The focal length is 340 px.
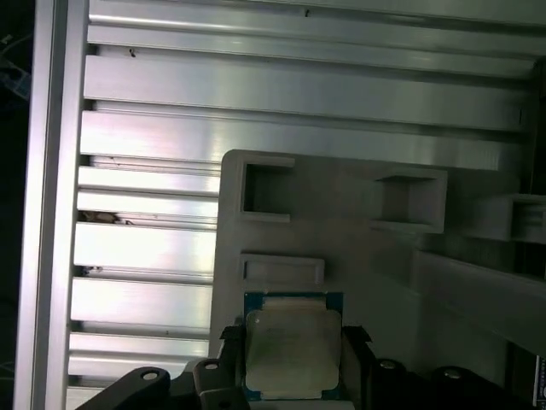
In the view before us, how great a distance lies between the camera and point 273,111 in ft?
0.791

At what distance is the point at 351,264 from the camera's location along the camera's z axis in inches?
9.40

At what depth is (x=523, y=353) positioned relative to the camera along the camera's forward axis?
237 millimetres

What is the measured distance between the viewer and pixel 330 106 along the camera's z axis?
24.3cm

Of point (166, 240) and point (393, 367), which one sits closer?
point (393, 367)

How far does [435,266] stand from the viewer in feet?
0.699

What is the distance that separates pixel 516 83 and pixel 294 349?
0.252m

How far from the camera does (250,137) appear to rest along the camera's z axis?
0.241 m

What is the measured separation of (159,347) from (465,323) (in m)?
0.223

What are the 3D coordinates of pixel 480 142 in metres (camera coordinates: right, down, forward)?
(0.153, -0.049, 0.247)

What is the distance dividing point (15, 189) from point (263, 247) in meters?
1.098

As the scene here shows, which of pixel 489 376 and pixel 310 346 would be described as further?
pixel 489 376

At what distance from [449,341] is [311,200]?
0.143 meters

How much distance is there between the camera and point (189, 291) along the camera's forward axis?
242mm

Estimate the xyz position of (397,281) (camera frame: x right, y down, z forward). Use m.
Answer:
(0.089, 0.052, 0.240)

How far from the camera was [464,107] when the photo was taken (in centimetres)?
24.6

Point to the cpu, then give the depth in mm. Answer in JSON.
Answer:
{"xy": [293, 350], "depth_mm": 144}
